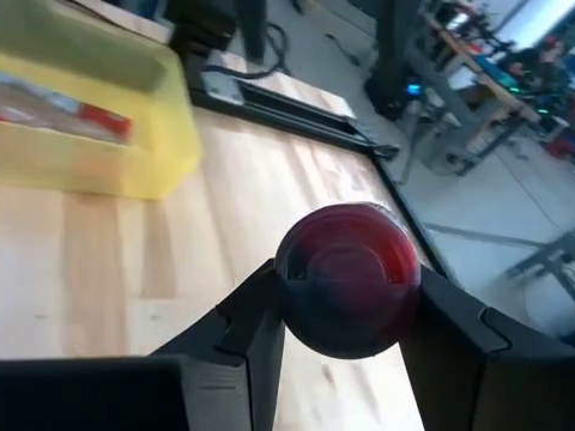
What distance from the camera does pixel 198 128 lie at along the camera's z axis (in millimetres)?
498

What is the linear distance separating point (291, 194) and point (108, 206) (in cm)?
23.3

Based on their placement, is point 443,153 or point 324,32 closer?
point 443,153

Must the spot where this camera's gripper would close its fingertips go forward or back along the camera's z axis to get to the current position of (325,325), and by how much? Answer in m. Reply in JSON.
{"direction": "back", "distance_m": 0.023}

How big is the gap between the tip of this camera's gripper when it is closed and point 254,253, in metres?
0.311

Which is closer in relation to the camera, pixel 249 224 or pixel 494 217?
pixel 249 224

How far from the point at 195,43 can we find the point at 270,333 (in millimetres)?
466

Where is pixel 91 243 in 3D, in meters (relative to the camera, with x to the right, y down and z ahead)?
(-0.158, 0.023, 0.323)

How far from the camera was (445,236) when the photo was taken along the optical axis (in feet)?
9.093

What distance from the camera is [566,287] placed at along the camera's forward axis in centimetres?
280.3

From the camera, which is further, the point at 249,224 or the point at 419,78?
the point at 419,78

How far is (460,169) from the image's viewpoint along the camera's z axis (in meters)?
3.751

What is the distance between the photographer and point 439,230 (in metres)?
2.787

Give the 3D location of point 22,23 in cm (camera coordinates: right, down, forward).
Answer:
(-25.4, -18.5, 38.4)

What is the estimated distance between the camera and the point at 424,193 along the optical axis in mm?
3073

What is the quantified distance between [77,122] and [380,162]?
19.67 inches

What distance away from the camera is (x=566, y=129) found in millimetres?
4678

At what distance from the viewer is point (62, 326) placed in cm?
27.4

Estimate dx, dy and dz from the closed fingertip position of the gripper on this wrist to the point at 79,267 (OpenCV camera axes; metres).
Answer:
(-0.175, 0.022, 0.197)

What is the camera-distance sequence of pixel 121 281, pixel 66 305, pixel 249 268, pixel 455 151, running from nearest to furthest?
pixel 66 305
pixel 121 281
pixel 249 268
pixel 455 151

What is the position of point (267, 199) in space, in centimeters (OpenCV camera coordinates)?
(-2.4, -2.0, 48.3)

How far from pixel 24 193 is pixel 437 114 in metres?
3.823

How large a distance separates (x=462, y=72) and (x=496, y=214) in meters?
1.375

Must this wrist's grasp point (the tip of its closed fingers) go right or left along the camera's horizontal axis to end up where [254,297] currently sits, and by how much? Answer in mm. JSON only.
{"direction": "left", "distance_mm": 24}

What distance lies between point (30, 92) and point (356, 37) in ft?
16.450

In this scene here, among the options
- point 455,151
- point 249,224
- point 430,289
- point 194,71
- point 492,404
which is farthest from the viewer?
point 455,151

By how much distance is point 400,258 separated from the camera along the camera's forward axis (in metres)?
0.084
